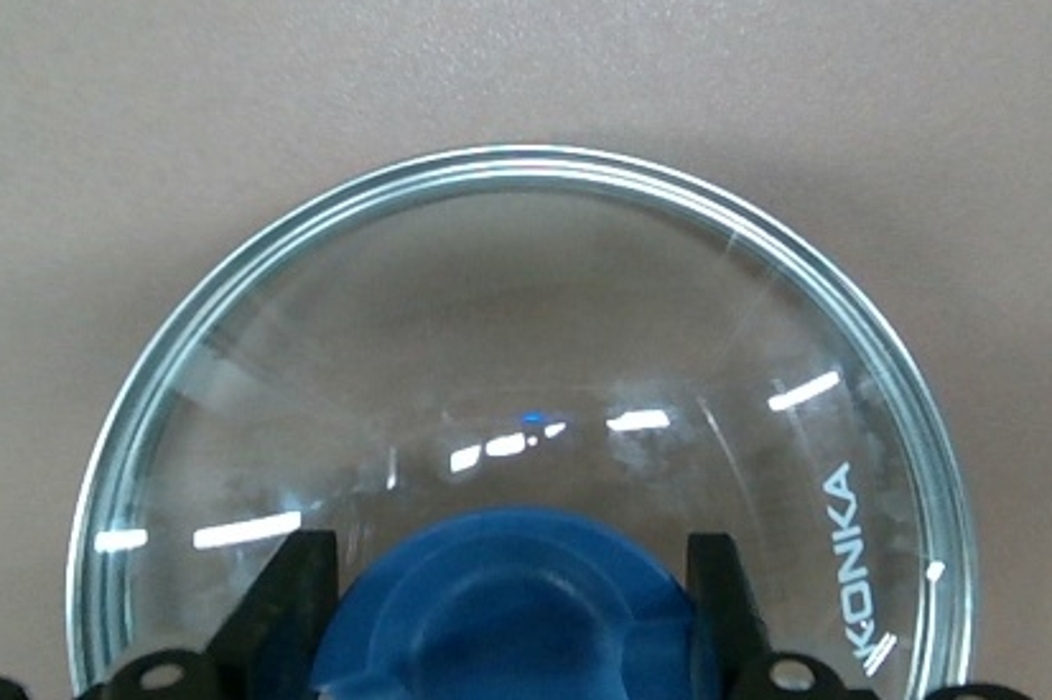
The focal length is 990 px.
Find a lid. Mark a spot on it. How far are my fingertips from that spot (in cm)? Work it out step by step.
Where the fingertips would meet: at (508, 580), depth ≈ 16.4 cm
Lid: at (520, 324), depth ≈ 20.9 cm
Ahead = object depth - fingertip depth = 20.9 - 16.4 = 4.5 cm
Right of the fingertips ≈ 0.0 cm
Down from the fingertips ≈ -3.7 cm
Straight-line distance = √(ahead² + right² + down²) = √(4.5² + 0.0² + (-3.7)²) = 5.8 cm
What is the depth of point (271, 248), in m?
0.200
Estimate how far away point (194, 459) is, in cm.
20.9
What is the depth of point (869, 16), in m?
0.202
